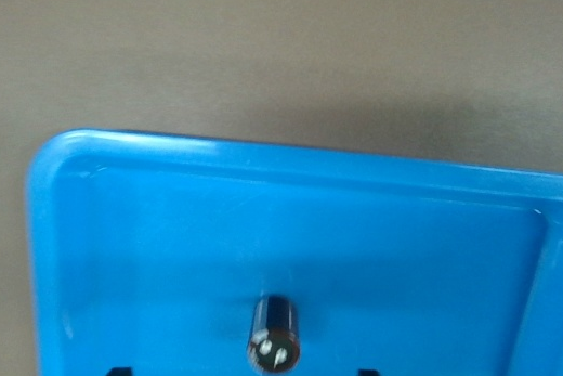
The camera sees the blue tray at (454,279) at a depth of 271 mm.
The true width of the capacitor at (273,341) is 27 mm.
